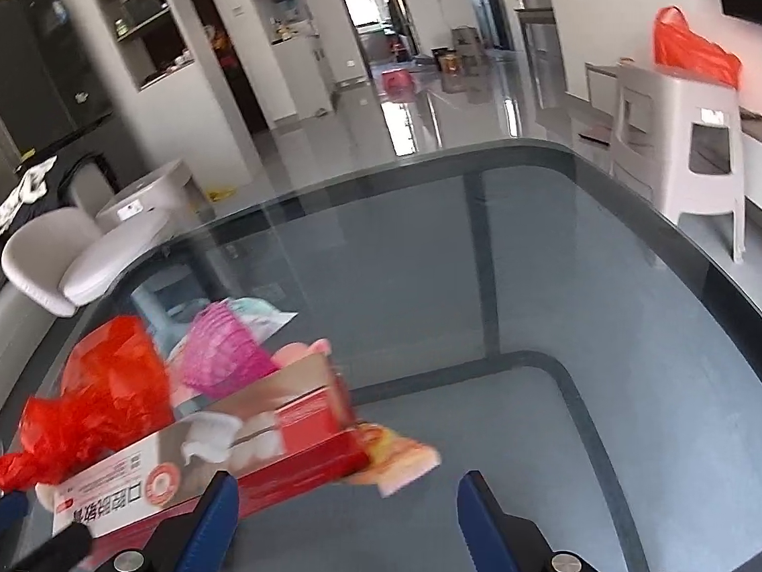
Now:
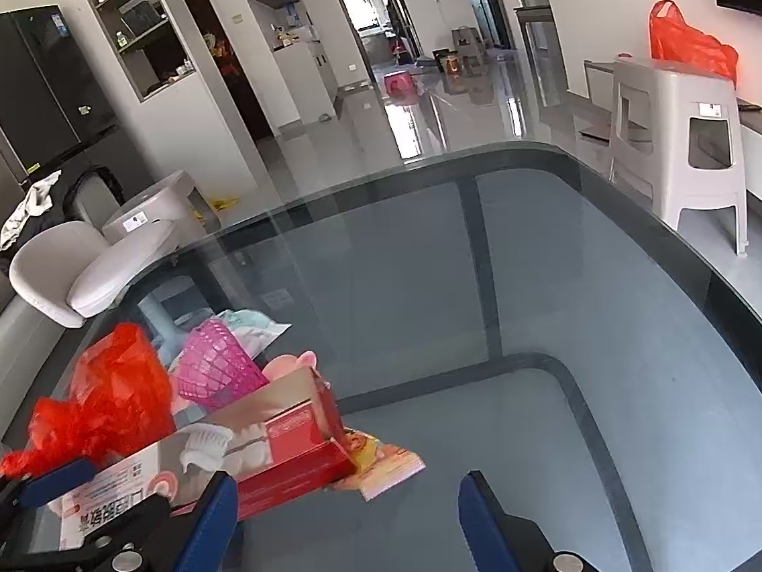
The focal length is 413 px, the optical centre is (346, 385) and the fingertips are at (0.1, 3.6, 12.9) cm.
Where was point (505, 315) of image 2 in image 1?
[504, 313]
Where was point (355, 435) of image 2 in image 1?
[369, 426]
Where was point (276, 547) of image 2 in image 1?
[271, 546]
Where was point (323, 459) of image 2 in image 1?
[337, 451]
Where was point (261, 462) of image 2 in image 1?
[272, 453]
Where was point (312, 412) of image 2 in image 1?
[328, 400]
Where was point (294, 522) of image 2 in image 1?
[293, 520]
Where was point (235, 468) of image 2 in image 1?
[243, 460]
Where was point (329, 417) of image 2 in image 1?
[343, 406]
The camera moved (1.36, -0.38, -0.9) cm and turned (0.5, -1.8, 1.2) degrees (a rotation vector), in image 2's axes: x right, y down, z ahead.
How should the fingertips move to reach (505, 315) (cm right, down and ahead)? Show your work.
In image 1: (504, 313)
Lens distortion: too large to triangulate
Depth by eye ≈ 28.7 cm
Right of the camera ≈ 11.8 cm
Down from the camera ≈ -5.2 cm
Offset = (right, down, depth) − fingertips = (11.8, -5.2, 28.7) − (0.1, 3.6, 12.9) = (11.7, -8.8, 15.8) cm
If I closed now, would that point be between the fingertips? no
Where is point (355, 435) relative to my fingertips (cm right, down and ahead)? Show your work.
In image 1: (369, 426)
Lens distortion: small
With the camera's turn undone = (369, 426) rotated by (-0.5, 1.8, -1.2) degrees = (383, 429)
Disparity in x = 383 − 355 = 28 px
Pixels from centre = 383 − 346 = 37 px
Depth = (focal length × move right − pixels from centre × move ahead) / disparity = (413 × 1.36 − 37 × (-0.9)) / 28 = (561.68 − (-33.3)) / 28 = 594.98 / 28 = 21.2 cm
Right of the camera = (x − centre x) × depth / focal length = (355 − 346) × 21.2 / 413 = 0.5 cm
Down from the camera = (y − centre y) × depth / focal length = (435 − 385) × 21.2 / 413 = 2.6 cm
Offset = (right, down, depth) − fingertips = (0.5, 2.6, 21.2) − (0.1, 3.6, 12.9) = (0.4, -1.0, 8.3) cm
If I closed now, would that point be between the fingertips? no
